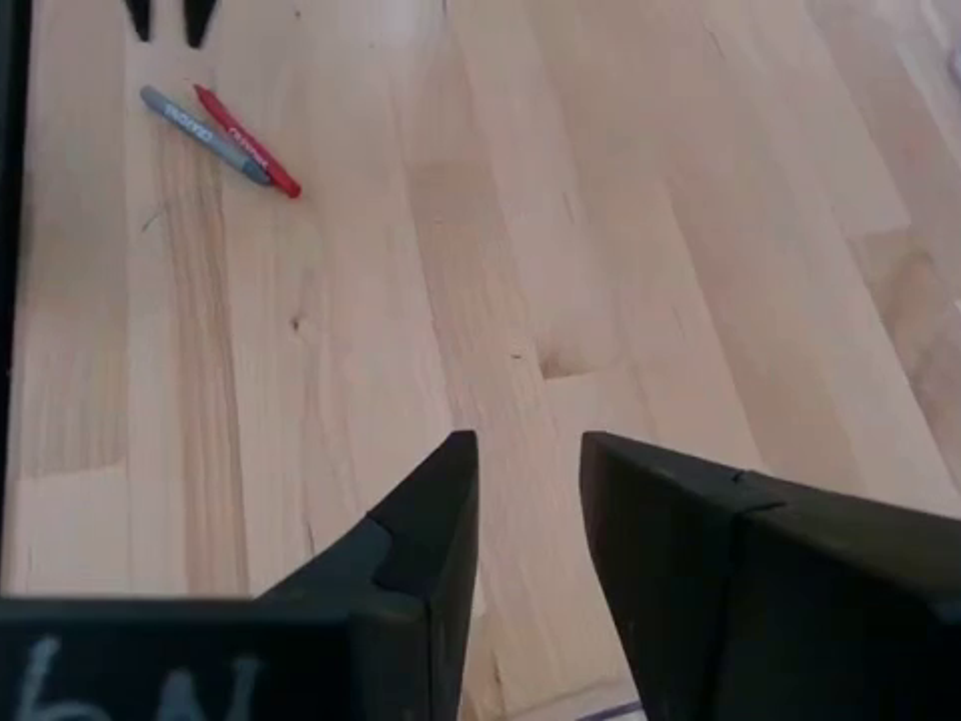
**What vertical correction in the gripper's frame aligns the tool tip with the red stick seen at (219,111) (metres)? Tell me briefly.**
Shift 0.056 metres up.

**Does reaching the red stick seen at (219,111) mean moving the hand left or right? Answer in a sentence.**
Relative to the gripper, the red stick seen at (219,111) is on the left.

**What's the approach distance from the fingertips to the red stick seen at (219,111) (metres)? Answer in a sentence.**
Along the gripper's pointing direction, the red stick seen at (219,111) lies ahead of the fingertips by 0.276 metres.

